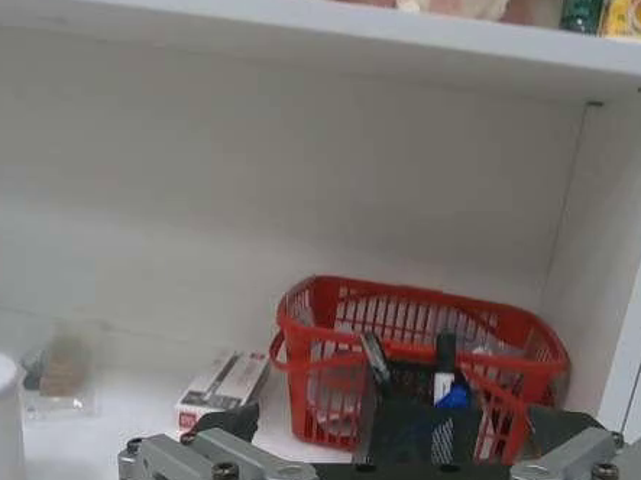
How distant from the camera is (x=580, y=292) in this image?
1.502 feet

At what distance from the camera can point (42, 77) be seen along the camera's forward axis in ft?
2.155

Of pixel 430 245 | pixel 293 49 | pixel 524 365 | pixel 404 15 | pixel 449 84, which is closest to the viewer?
pixel 404 15

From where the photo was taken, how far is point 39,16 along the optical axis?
1.703 ft

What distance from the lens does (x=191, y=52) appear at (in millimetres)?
618

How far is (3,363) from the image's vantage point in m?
0.377

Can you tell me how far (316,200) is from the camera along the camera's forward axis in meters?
0.621

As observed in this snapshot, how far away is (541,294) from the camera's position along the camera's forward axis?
0.586 m

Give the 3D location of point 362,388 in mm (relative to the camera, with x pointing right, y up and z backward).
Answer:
(34, -118, -442)

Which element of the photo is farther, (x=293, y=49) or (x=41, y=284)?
(x=41, y=284)

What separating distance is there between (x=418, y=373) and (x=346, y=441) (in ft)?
0.379

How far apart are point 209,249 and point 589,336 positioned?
0.415m

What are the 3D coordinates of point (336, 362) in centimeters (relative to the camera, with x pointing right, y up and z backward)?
(1.3, -9.7, -44.0)

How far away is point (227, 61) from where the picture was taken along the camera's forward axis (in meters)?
0.614

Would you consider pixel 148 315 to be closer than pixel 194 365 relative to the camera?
No

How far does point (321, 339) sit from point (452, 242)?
222 mm

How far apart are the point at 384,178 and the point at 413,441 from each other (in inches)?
12.44

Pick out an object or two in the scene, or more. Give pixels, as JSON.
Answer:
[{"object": "red basket", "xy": [411, 343]}]
